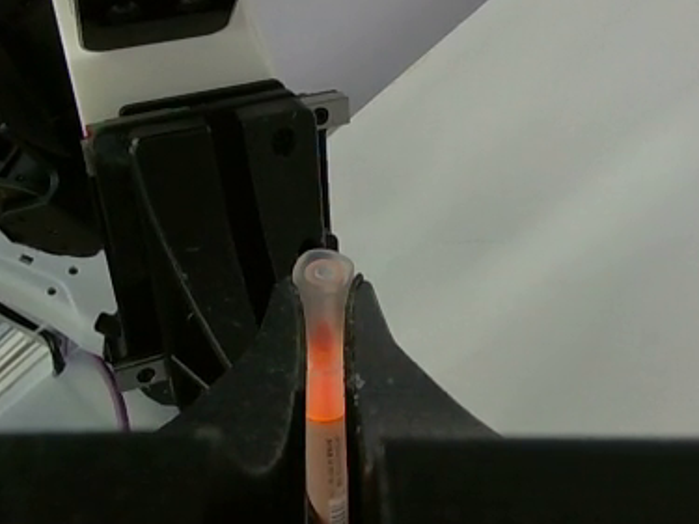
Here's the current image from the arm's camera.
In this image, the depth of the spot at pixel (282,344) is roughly 11.1 cm.
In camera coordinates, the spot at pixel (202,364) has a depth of 21.6 cm.
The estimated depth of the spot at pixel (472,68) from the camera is 65.3 cm.
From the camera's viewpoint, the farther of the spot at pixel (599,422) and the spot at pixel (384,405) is the spot at pixel (599,422).
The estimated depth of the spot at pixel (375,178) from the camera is 65.2 cm.
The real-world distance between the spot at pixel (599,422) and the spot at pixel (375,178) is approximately 32.0 cm.
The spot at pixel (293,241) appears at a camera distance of 20.5 cm.
